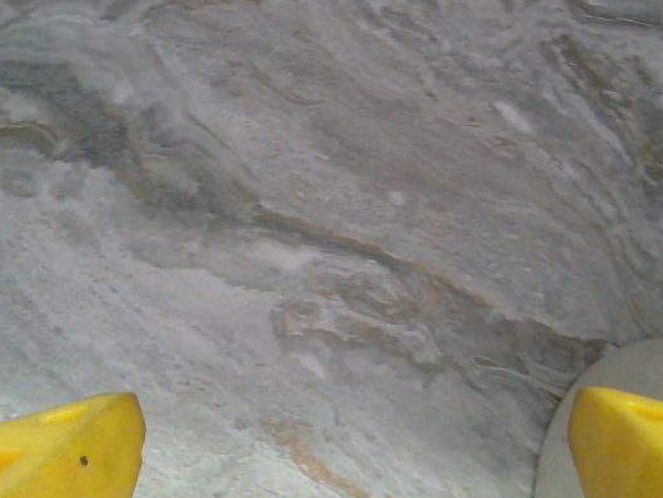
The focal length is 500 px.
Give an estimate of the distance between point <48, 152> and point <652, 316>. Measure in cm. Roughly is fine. My estimate is 40 centimeters.
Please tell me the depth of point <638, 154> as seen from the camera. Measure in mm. 369 millimeters or so.
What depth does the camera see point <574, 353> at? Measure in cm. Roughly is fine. It's roughly 32 centimeters from the lens.
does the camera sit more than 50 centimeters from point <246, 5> Nope
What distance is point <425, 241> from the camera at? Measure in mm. 315 millimeters, roughly.
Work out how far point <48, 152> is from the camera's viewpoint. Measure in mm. I'd say 278 millimeters.
